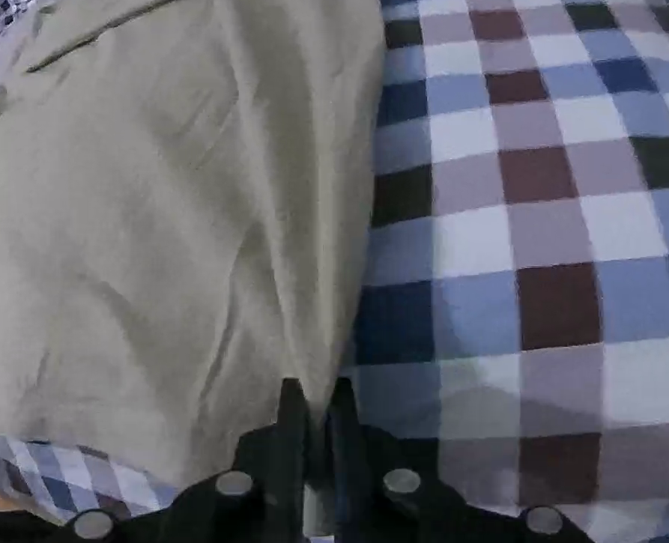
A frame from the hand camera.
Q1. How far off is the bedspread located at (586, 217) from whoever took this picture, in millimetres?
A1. ~133 millimetres

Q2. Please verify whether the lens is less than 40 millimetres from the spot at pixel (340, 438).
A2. no

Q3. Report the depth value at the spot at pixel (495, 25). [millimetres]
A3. ~196 millimetres

